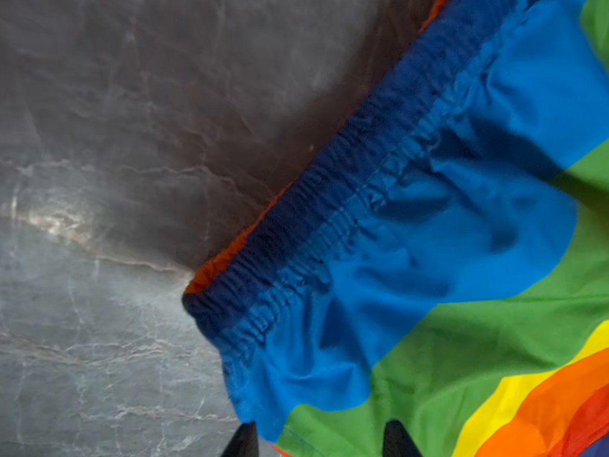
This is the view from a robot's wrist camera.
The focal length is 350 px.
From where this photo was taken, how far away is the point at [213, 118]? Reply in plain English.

The point at [213, 118] appears at a camera distance of 11.7 centimetres.

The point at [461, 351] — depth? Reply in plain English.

The range from the camera to the point at [461, 351] is 14.2 centimetres.

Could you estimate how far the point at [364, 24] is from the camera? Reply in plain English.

The image puts the point at [364, 24] at a depth of 12.0 centimetres.

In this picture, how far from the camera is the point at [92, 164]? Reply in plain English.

From the lens, the point at [92, 164] is about 11.2 centimetres away.

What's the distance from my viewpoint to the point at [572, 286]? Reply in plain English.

The depth of the point at [572, 286] is 12.0 centimetres.

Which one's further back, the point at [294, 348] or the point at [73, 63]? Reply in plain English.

Checking the point at [294, 348] against the point at [73, 63], the farther from the camera turns out to be the point at [294, 348].

